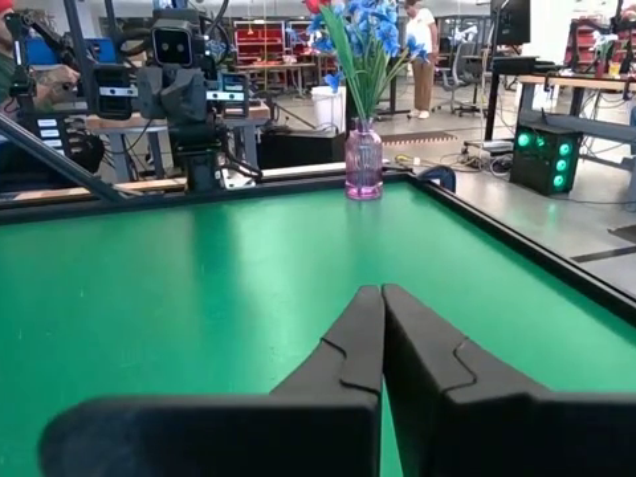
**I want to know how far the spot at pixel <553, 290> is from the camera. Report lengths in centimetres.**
46.5 centimetres

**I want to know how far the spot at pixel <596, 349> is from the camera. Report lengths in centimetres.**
37.0 centimetres

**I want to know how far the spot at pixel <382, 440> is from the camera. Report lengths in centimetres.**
27.3 centimetres

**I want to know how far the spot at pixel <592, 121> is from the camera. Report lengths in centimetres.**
320.7 centimetres

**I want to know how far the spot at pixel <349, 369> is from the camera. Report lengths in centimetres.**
6.4 centimetres

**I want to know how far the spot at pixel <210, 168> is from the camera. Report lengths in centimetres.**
73.9 centimetres

